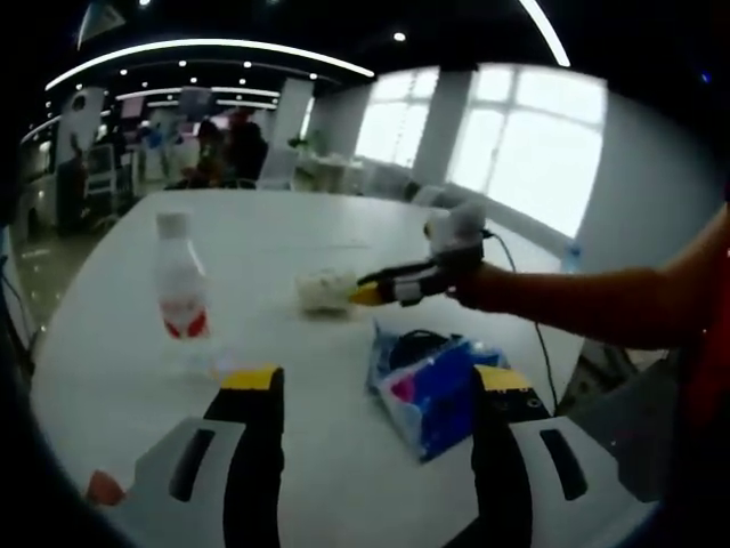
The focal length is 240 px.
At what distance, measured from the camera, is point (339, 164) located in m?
3.164

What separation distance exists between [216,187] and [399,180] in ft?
6.625

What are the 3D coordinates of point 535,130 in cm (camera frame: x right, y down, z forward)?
(170.7, -145.7, 184.4)

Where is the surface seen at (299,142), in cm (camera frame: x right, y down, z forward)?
(-105.6, -176.2, 295.8)

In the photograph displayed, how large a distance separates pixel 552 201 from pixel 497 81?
1.663 meters

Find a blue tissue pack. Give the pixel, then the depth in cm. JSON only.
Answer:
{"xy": [432, 389], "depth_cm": 22.9}

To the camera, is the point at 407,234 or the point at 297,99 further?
the point at 297,99

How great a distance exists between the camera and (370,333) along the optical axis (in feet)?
1.124

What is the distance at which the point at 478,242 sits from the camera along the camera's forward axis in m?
0.277

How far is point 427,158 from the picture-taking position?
3.046m

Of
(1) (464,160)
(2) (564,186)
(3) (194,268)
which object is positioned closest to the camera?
(3) (194,268)

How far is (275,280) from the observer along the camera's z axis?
39.9 cm

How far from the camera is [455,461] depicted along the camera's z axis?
0.180m

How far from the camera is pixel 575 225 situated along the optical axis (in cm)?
167.9

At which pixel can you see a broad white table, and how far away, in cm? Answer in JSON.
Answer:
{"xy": [286, 218], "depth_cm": 69.2}

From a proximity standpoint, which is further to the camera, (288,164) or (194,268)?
(288,164)

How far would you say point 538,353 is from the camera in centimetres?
38.0

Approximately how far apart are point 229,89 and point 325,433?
20.431 feet

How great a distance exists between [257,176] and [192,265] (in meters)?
2.192

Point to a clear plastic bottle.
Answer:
(178, 280)
